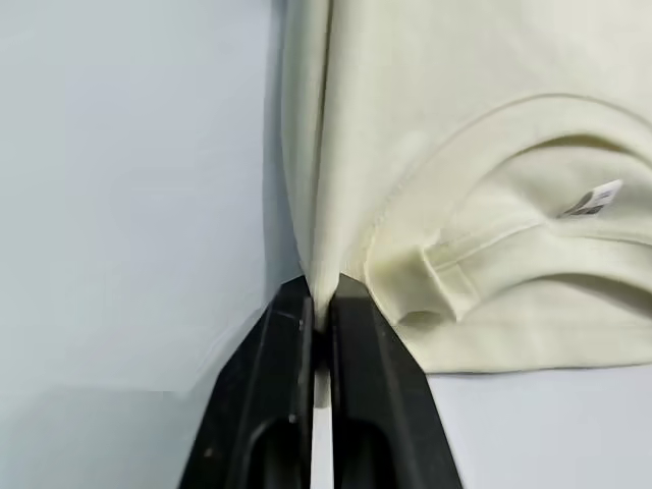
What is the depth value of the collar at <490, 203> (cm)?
10.8 centimetres.
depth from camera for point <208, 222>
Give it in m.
0.093 metres.
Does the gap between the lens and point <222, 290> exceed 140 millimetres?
No.
